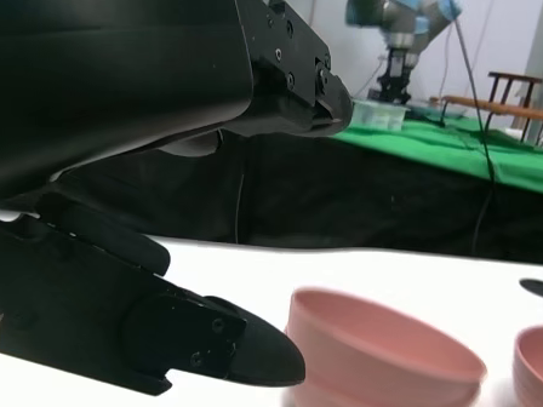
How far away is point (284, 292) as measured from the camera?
0.472 meters

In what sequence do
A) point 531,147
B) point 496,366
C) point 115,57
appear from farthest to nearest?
point 531,147
point 496,366
point 115,57

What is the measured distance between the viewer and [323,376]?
24.1cm

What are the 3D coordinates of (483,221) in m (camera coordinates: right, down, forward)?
(0.433, 0.037, 0.989)

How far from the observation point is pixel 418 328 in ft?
1.036

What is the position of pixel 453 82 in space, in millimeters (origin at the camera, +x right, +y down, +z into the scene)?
(778, -514, 2093)

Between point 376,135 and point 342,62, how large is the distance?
3.844 ft

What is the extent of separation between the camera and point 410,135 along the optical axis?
3.371ft

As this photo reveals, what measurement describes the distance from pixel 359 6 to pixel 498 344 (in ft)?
3.511

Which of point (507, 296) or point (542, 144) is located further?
point (542, 144)

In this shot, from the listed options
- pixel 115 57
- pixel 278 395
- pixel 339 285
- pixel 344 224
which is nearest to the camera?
pixel 115 57

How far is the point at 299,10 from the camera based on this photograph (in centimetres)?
197.9

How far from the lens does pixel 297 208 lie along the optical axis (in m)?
0.948

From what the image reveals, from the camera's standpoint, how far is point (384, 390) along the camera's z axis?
8.90 inches

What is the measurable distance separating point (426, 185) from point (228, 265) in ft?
1.887

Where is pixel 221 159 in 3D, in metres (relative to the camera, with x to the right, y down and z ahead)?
(-0.095, -0.082, 0.910)

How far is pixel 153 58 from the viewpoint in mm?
72

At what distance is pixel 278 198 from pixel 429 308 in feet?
1.611

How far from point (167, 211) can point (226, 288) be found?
470 millimetres

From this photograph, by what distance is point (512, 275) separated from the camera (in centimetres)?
60.9

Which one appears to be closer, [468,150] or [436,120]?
[468,150]

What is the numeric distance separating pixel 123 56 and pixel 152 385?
0.270ft

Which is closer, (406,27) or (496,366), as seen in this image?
(496,366)
